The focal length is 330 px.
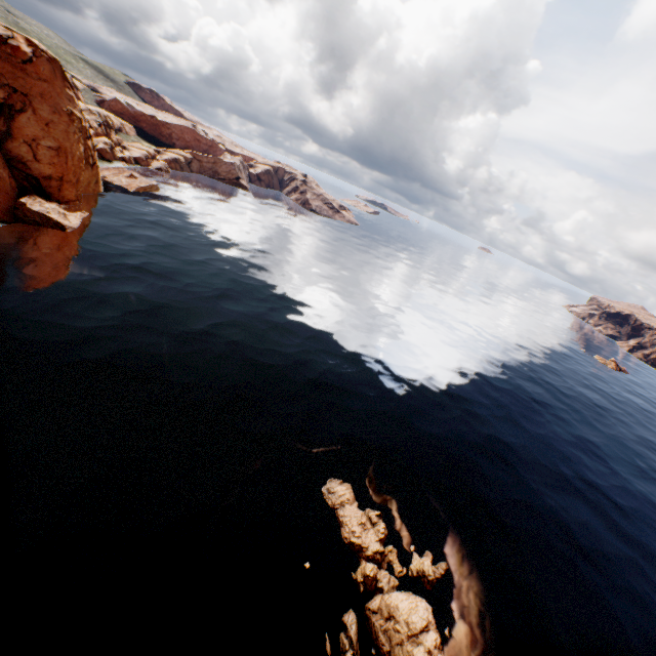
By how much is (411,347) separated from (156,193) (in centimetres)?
6534

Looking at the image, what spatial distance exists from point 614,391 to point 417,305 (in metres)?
49.4

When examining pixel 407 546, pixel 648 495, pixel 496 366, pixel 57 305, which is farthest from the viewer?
pixel 496 366

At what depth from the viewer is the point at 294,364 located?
121 ft

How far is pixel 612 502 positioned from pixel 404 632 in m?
35.0

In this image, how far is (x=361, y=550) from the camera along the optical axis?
835 inches

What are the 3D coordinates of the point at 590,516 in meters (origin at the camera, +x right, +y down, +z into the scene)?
(26.90, 19.25, 33.56)

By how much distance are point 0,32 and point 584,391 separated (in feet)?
356

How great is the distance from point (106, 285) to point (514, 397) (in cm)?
5810

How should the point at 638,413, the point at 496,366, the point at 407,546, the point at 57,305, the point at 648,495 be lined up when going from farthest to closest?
the point at 638,413, the point at 496,366, the point at 648,495, the point at 57,305, the point at 407,546

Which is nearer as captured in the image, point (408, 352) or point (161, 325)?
point (161, 325)

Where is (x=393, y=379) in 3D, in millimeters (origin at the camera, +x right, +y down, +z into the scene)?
(8365, 6653, 42156)

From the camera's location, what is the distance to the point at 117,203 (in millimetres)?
59156

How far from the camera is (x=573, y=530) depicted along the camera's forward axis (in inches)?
1209

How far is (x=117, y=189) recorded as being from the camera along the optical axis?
66188 mm

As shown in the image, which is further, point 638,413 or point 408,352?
point 638,413

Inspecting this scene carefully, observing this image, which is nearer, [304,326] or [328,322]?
[304,326]

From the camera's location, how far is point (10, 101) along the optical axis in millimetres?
41812

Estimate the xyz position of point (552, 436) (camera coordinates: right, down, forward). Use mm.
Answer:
(31082, 14939, 45312)

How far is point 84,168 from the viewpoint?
171 feet

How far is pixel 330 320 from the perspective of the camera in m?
50.6

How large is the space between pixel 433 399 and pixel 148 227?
52.6 meters

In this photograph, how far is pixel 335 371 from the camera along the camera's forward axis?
38750 mm
